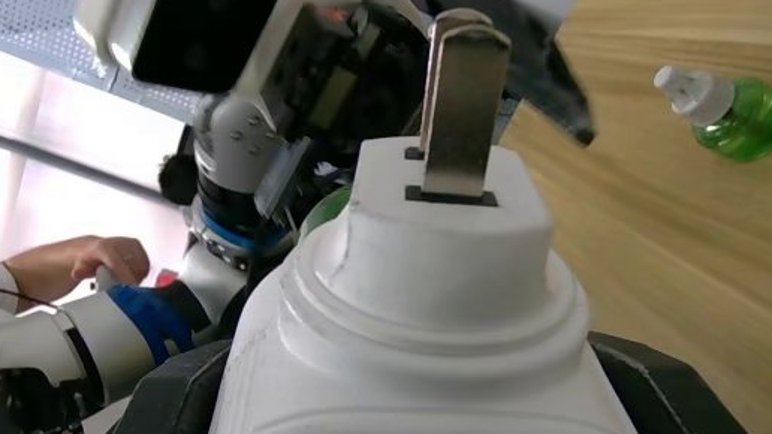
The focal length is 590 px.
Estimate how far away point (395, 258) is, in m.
0.062
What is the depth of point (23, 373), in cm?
30.6
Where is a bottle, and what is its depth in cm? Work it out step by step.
Pixel: (741, 117)
Edges: (715, 151), (727, 80)
Size in pixels = √((727 − 715)² + (151 − 80)²) = 72 px
Real size ≈ 4.3 cm
Depth = focal length × real size ÷ size in pixels = 590 × 4.3 ÷ 72 = 35.2 cm
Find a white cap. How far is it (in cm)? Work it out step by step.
Pixel: (700, 95)
Edges: (653, 80), (729, 109)
Size in pixels = √((729 − 653)² + (109 − 80)²) = 81 px
Real size ≈ 4.5 cm
Depth = focal length × real size ÷ size in pixels = 590 × 4.5 ÷ 81 = 32.8 cm
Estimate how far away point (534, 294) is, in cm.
6.6
